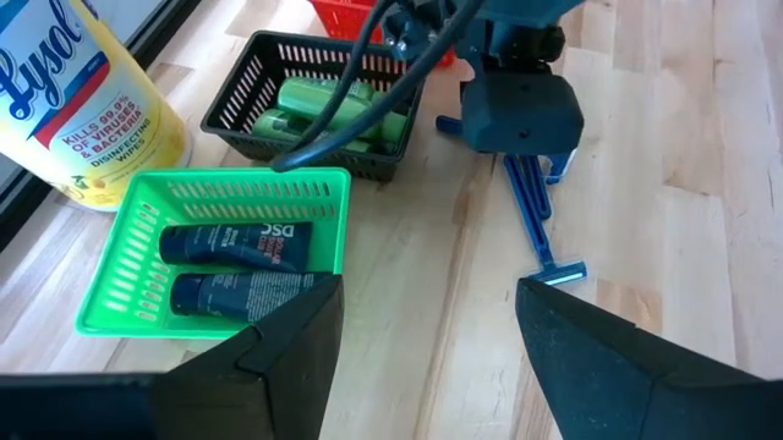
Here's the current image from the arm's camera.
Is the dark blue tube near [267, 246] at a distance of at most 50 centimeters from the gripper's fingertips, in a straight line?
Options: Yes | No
Yes
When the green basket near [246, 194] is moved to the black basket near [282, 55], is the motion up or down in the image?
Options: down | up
up
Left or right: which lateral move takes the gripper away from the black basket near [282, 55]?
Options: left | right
right
